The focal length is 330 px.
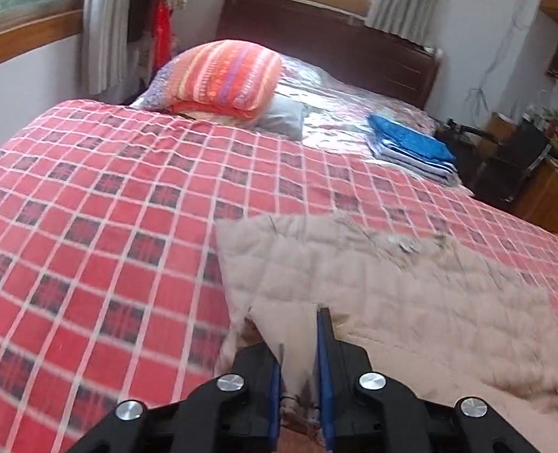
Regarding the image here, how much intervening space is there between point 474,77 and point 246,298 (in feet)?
9.897

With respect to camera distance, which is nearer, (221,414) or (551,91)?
(221,414)

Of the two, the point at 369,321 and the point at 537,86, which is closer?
the point at 369,321

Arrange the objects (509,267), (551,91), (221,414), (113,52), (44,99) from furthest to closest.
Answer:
(551,91)
(113,52)
(44,99)
(509,267)
(221,414)

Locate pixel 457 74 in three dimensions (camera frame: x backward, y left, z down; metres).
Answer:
(-2.350, -1.530, -1.338)

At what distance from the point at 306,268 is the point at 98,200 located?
0.303 meters

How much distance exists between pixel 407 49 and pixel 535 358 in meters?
2.595

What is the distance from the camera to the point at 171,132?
0.609 meters

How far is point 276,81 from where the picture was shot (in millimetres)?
1467

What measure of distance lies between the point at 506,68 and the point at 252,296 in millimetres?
3193

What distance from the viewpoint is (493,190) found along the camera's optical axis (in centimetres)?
191.0

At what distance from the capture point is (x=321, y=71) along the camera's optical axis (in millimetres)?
2283

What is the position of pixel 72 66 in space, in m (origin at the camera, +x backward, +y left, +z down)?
(-1.422, 1.162, -0.886)

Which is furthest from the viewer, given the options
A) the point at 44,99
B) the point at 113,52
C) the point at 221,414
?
the point at 113,52

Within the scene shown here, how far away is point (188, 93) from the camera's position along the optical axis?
1.241 m

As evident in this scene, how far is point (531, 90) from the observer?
225.8 centimetres

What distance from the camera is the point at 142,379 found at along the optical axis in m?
0.259

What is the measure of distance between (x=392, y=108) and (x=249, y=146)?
192.0cm

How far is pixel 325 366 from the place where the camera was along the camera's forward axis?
0.282ft

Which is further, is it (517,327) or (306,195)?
(306,195)

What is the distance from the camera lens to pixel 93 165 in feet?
1.550

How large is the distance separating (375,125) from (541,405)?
5.092ft

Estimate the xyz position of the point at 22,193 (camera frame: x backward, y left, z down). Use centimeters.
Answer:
(-38.9, 39.2, -5.2)
